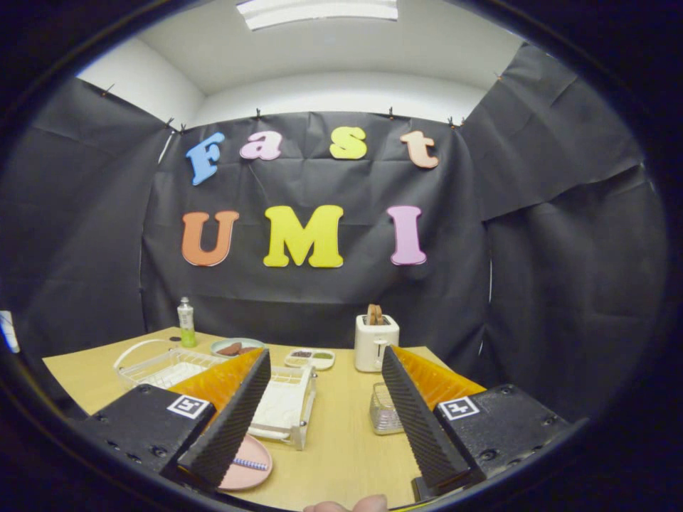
What depth would a depth sensor at the camera report for the spot at pixel (416, 289) (m)?
Answer: 0.980
How far from the pale dish seen at (237, 345) is the small divided tray seen at (311, 357) (m)?
Answer: 0.276
Find the depth of the white toaster seen at (375, 340). Report lengths in m.
Answer: 0.595
Depth of the pale dish seen at (237, 345) from the viewer (m)?
Answer: 0.703
What distance separates the small divided tray seen at (311, 357) from the camera (m)?
Answer: 0.685
